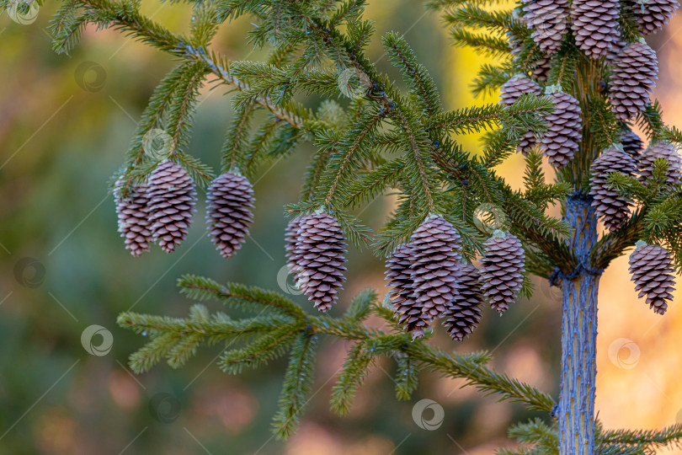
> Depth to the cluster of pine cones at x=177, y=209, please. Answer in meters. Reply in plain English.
Seen from the camera, the cluster of pine cones at x=177, y=209 lies at a depth of 0.498 meters.
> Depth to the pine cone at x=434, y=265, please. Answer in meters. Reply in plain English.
Seen from the camera, the pine cone at x=434, y=265 lies at a depth of 0.411 meters.
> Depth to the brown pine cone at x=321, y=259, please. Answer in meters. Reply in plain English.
Seen from the camera, the brown pine cone at x=321, y=259 lies at a depth of 0.432 meters.
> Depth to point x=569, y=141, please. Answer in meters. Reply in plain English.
Seen from the camera, point x=569, y=141 lies at a depth of 0.500 meters.
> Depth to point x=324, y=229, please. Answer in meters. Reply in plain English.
Seen from the camera, point x=324, y=229 lies at a depth of 0.435 meters.
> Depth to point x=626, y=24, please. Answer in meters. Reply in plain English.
Seen from the camera, point x=626, y=24 lies at a depth of 0.521 meters.
